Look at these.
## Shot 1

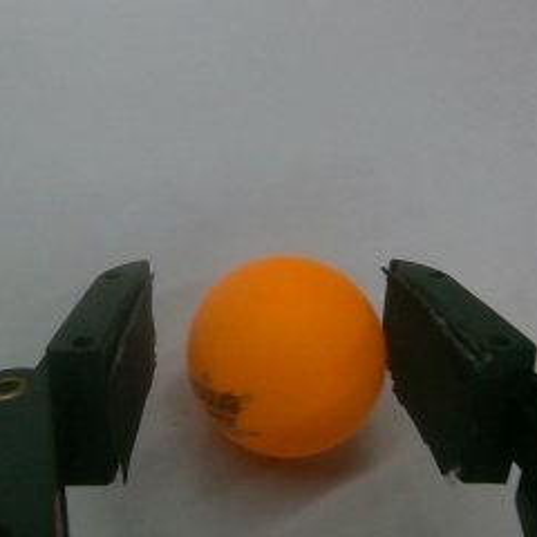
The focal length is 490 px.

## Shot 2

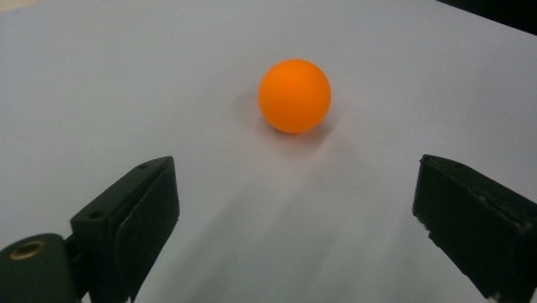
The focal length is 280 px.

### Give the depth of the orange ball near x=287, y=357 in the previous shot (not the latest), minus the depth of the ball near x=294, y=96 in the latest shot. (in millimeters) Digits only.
-56

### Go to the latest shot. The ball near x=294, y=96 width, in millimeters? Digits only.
37

